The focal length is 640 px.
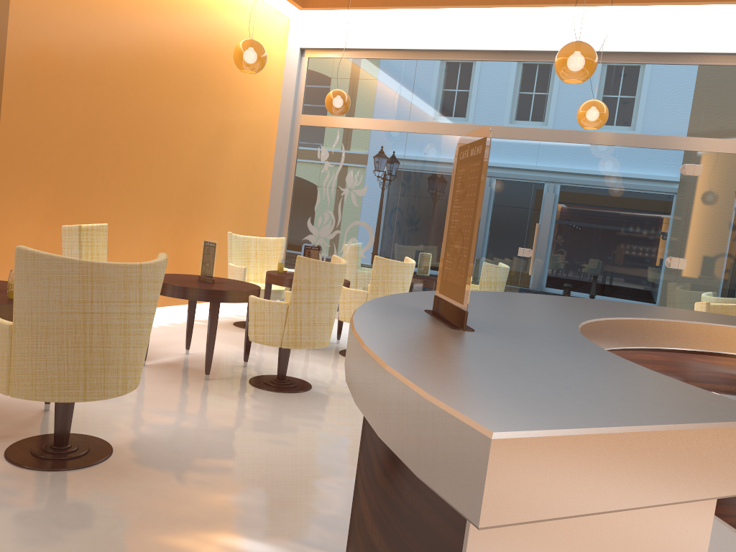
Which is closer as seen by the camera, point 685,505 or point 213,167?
point 685,505

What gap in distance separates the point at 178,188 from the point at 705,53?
577cm

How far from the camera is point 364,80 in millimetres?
8217

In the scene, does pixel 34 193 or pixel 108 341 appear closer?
pixel 108 341

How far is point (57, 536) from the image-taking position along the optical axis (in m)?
2.36

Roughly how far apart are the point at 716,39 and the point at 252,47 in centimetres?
474

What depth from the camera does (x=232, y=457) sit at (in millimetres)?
3315

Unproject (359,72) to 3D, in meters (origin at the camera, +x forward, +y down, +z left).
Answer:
(8.24, -2.63, 0.11)

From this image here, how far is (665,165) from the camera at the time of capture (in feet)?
22.5

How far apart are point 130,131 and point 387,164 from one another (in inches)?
125

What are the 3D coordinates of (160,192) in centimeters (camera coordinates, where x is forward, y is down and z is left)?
(675, -89, 220)

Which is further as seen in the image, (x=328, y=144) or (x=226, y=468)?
(x=328, y=144)

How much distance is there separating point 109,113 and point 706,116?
6033mm

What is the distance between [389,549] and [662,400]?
0.44 meters

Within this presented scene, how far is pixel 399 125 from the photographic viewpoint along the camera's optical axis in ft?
26.3

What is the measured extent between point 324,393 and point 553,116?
4451 millimetres

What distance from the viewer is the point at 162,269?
3048 mm

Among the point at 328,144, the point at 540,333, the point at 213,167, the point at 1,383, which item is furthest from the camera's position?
the point at 328,144

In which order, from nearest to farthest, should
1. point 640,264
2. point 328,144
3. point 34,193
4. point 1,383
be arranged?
point 1,383
point 34,193
point 640,264
point 328,144

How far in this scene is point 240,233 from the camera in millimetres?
8202

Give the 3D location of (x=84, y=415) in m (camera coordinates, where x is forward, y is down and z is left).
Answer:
(3.65, 0.80, 1.62)

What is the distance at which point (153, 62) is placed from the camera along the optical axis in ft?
21.0

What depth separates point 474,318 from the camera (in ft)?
4.93
